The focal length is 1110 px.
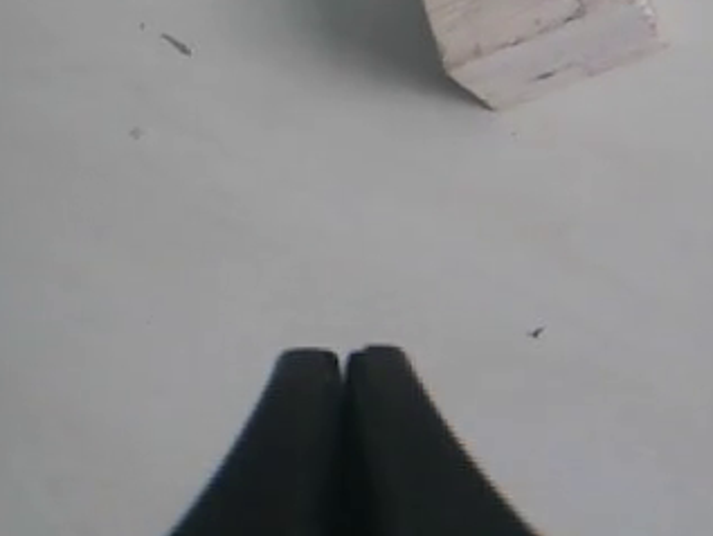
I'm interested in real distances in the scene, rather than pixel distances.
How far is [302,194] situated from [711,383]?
0.421 feet

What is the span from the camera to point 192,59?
14.28 inches

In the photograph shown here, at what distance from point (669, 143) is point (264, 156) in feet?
0.404

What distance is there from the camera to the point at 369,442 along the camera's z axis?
3.85 inches

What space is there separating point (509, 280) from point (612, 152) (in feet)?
0.150

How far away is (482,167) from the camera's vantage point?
32.1 cm

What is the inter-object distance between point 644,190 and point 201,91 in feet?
0.479

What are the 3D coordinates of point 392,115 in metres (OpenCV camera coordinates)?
(0.011, -0.046, 0.333)

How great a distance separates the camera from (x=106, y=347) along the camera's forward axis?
14.34 inches

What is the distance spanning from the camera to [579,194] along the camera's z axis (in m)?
0.309

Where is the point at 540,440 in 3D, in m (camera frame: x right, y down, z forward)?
(0.049, 0.045, 0.308)

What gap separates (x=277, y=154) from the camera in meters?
0.347

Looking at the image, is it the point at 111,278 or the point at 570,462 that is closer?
the point at 570,462

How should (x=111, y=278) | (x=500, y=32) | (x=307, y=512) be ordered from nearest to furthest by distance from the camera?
(x=307, y=512) → (x=500, y=32) → (x=111, y=278)

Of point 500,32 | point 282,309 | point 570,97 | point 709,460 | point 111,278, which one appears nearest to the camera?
point 500,32

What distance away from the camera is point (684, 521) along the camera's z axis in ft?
0.959

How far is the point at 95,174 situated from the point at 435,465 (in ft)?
0.979

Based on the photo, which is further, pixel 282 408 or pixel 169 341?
pixel 169 341

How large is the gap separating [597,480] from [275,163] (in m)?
0.132

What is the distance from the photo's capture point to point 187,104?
0.362 meters

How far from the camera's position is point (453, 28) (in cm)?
27.4

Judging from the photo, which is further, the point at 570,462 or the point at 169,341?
the point at 169,341

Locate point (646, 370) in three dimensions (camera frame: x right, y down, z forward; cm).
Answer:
(7.6, 2.6, 29.9)
